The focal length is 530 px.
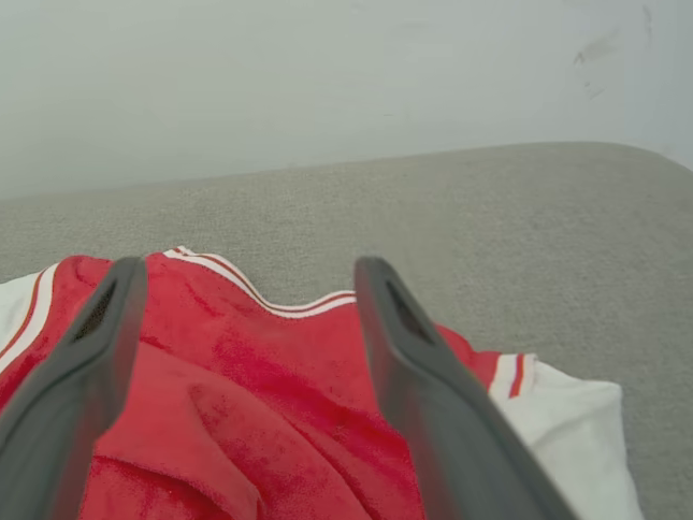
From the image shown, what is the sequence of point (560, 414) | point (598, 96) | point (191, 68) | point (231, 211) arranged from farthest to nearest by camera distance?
1. point (598, 96)
2. point (191, 68)
3. point (231, 211)
4. point (560, 414)

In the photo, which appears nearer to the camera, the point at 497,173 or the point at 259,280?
the point at 259,280

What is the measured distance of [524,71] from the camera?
631 mm

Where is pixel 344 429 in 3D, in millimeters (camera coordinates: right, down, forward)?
(-2, 74, 237)

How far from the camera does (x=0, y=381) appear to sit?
237 millimetres

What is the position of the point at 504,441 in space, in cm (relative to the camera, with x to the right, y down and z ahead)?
(2.1, 2.4, 7.6)

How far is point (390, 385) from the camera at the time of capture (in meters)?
0.090

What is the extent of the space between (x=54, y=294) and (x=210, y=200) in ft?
0.521

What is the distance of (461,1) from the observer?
57.3 cm

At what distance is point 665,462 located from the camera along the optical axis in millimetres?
252

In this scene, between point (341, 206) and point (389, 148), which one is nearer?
point (341, 206)

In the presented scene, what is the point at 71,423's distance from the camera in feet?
0.223

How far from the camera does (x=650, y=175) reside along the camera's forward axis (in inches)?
17.96

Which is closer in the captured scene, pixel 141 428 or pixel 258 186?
pixel 141 428

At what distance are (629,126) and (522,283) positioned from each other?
1.507 feet

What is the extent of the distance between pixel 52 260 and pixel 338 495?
0.915 ft

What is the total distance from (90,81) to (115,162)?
10.6cm

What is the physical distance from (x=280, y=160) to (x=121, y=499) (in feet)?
1.780

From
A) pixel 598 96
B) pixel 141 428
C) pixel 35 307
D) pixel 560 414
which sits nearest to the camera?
pixel 141 428

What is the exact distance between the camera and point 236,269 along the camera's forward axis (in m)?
0.315

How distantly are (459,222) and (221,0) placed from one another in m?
0.355

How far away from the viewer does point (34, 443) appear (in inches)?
2.47

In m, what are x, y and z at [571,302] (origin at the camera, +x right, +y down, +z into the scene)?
(0.125, 0.024, 0.325)
